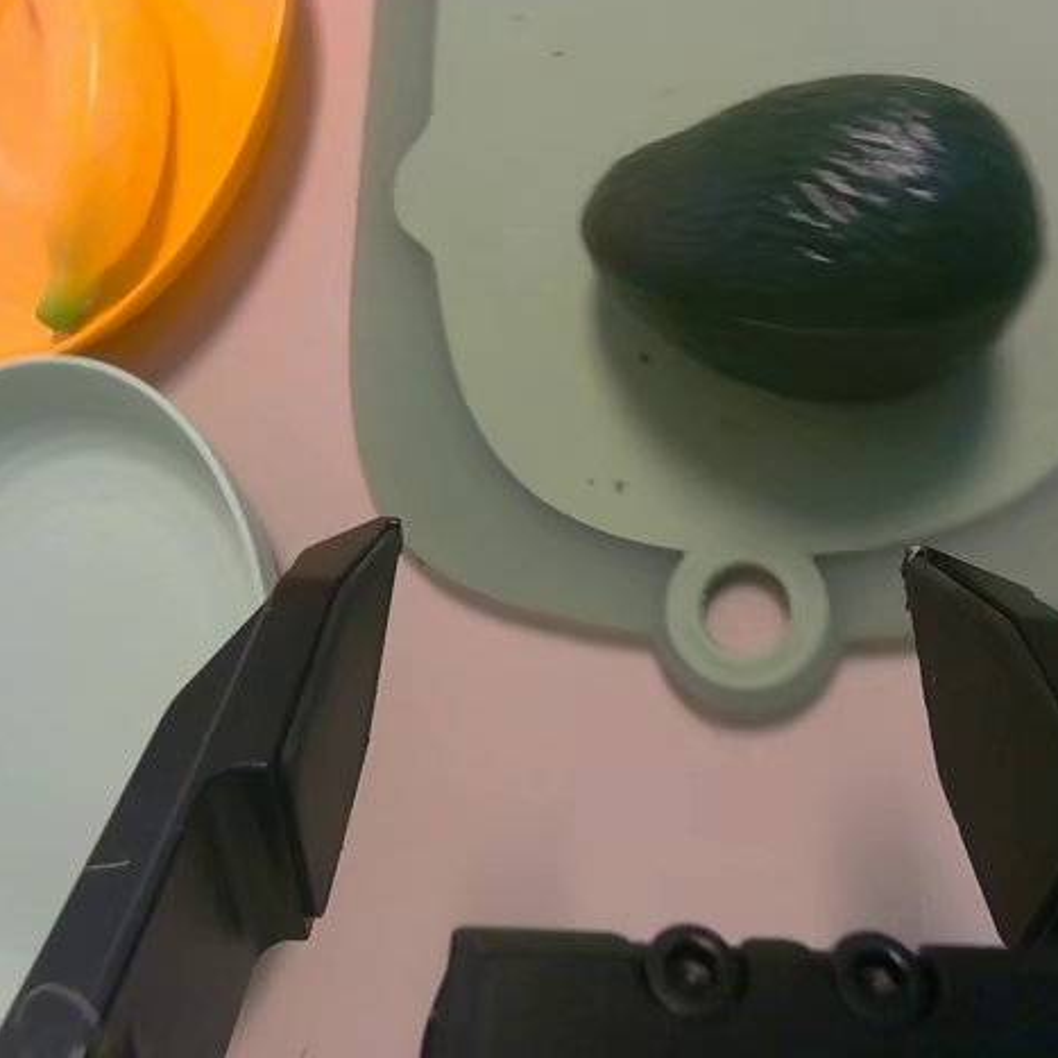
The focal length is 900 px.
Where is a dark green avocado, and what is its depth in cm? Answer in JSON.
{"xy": [834, 241], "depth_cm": 15.3}
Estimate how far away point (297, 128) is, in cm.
28.4
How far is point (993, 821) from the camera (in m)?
0.097
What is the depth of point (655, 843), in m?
0.204
